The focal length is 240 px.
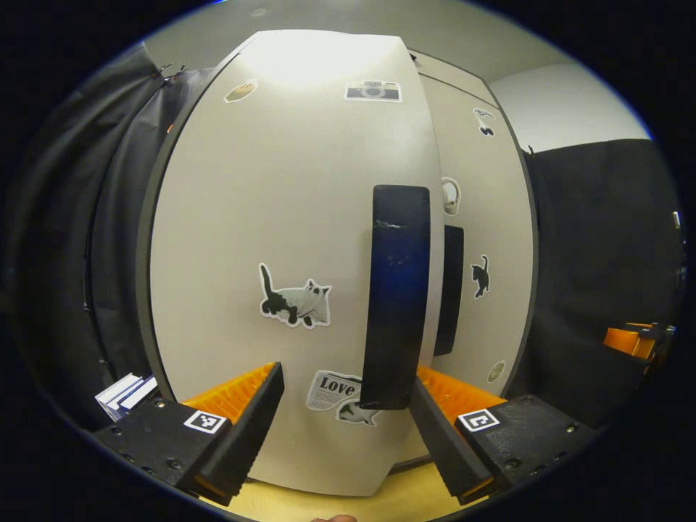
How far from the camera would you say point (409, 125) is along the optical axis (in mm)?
144

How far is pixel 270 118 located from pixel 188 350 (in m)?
0.232

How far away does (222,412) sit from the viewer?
72 millimetres

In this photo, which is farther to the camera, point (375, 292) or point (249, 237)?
point (249, 237)

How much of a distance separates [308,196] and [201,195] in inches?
3.54

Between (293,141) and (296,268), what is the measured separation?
10.8 centimetres

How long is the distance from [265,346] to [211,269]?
7.5cm

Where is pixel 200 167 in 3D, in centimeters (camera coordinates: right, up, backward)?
(-12.3, 9.0, -15.1)

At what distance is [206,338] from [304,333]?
0.083 metres

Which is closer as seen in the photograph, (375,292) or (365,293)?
(375,292)

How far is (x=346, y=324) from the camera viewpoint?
5.69 inches

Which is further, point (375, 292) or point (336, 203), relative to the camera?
point (336, 203)

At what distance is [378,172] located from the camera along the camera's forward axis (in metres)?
0.145

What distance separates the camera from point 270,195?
0.488ft

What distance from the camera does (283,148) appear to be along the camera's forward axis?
150 millimetres

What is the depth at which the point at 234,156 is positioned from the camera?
0.494ft

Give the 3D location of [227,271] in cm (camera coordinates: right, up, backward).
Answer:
(-8.5, -0.8, -14.8)

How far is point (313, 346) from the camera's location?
145mm

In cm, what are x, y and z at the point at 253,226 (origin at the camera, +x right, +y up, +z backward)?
(-6.5, 2.7, -14.9)

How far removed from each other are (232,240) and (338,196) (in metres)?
0.082

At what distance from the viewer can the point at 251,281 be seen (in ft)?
0.485
